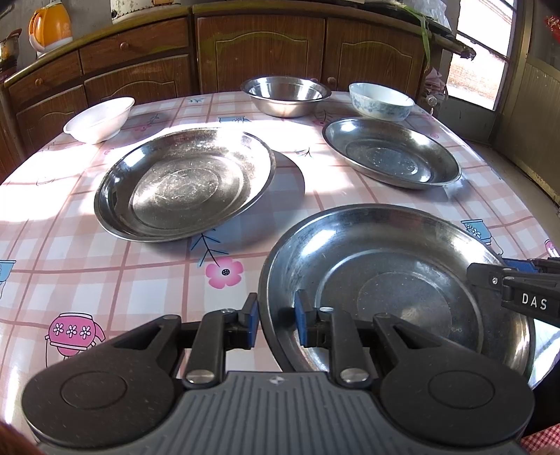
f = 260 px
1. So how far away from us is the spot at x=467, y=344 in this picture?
14.3 cm
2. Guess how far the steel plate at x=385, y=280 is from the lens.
19.4 cm
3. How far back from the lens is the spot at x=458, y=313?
16.5 cm
